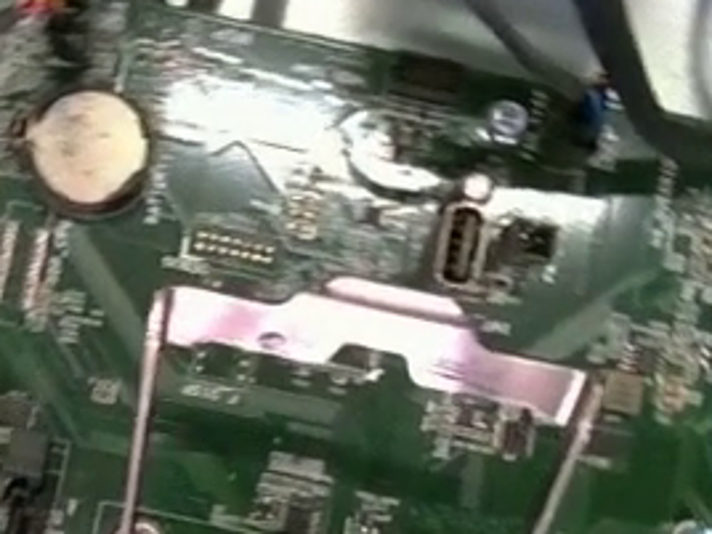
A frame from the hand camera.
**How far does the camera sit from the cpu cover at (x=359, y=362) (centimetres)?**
18.6cm.

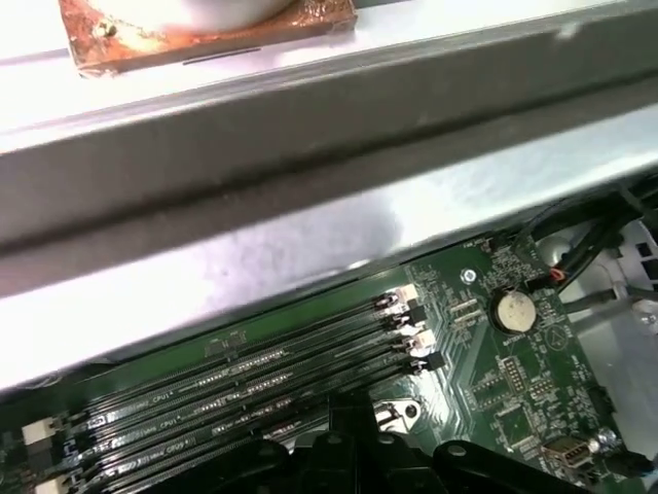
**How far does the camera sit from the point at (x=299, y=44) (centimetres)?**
23.7cm.

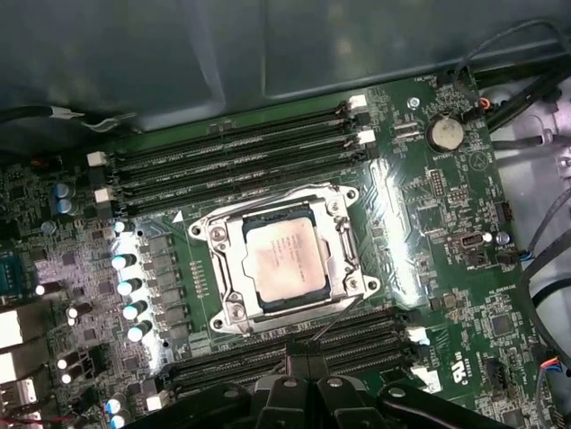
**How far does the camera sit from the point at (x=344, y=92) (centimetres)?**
21.7cm.

